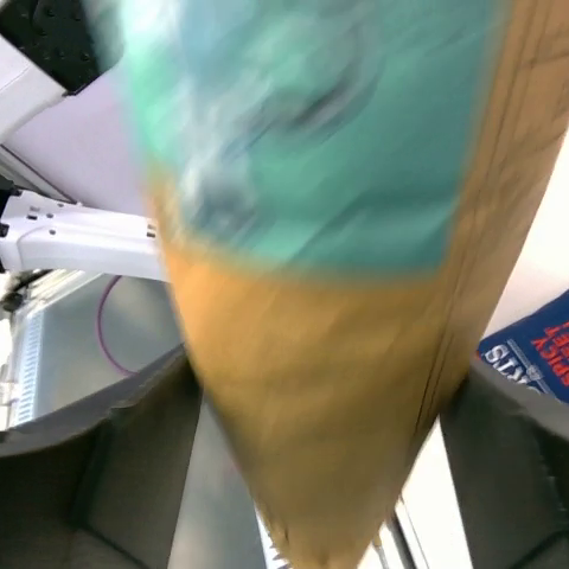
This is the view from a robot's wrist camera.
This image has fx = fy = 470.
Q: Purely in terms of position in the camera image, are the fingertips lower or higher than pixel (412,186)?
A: lower
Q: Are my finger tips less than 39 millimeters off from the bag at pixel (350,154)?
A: no
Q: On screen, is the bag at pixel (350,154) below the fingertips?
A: no
